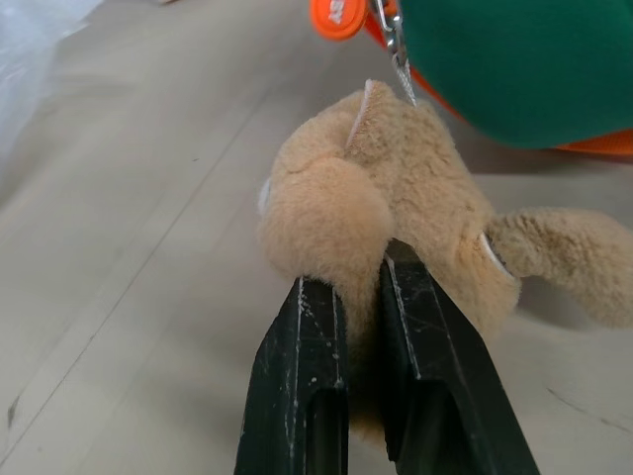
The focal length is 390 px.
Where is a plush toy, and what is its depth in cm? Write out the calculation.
Pixel: (396, 198)
Opposite edges: (365, 84), (495, 331)
Apparent span = sqrt((495 - 365)^2 + (331 - 84)^2) = 279 px
Actual span ≈ 7.6 cm
Distance from the camera = focal length * actual span / apparent span = 390 * 7.6 / 279 = 10.6 cm
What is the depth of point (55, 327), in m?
0.184
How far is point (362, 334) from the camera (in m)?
0.072
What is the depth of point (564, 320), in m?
0.113
